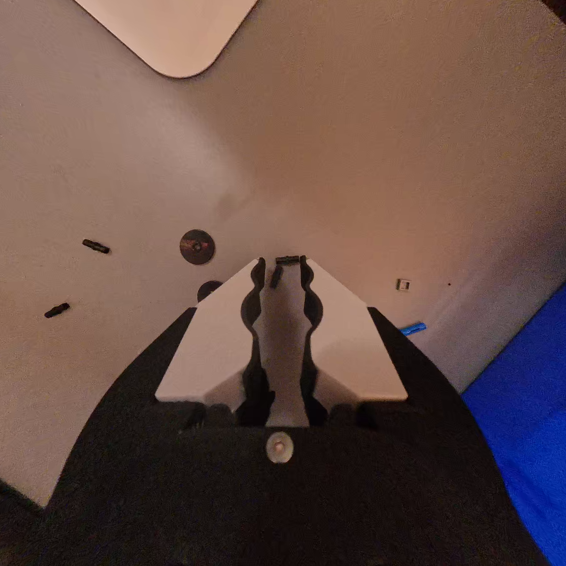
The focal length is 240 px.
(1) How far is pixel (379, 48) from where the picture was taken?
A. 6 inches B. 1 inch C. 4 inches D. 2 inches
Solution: A.
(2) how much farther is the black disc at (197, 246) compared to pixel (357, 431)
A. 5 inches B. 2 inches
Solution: A.
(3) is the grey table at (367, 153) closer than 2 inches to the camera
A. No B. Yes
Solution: A.
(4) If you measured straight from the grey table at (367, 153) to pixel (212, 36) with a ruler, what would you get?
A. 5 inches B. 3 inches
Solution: A.
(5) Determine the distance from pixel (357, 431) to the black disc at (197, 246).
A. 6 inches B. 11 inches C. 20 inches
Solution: A.
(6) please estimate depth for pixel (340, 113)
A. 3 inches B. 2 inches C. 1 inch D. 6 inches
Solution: D.
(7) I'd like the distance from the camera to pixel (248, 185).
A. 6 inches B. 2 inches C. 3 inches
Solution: A.
